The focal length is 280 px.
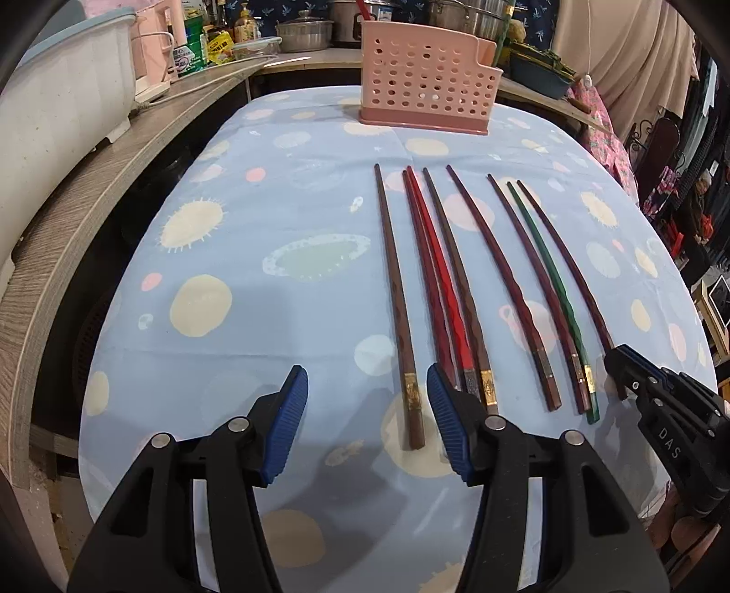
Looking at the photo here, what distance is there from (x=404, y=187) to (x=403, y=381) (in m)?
0.168

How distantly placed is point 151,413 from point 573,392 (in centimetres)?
26.1

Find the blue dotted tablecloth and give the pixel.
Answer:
(274,319)

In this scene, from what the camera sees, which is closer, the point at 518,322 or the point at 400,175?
the point at 518,322

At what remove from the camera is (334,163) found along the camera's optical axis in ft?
0.831

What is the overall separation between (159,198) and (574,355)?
62.1 cm

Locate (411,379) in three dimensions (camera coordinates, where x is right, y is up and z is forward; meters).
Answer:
(0.024, -0.044, 0.141)

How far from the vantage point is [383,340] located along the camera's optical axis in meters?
0.155

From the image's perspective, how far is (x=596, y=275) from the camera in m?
0.191

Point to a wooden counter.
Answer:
(69, 219)

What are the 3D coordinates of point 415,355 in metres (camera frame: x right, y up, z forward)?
(0.027, -0.033, 0.151)

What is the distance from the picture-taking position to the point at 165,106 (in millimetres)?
258

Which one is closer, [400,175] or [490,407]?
[490,407]

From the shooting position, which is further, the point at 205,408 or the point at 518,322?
the point at 518,322

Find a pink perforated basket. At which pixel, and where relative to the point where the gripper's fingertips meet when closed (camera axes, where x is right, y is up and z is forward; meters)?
(427,87), offset (0.076, 0.293, 0.141)

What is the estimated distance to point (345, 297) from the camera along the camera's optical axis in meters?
0.169

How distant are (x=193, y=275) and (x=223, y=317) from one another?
0.048 m

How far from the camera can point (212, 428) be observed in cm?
12.1

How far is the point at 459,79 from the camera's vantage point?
259mm

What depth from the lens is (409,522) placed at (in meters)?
0.100

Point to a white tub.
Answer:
(55, 91)
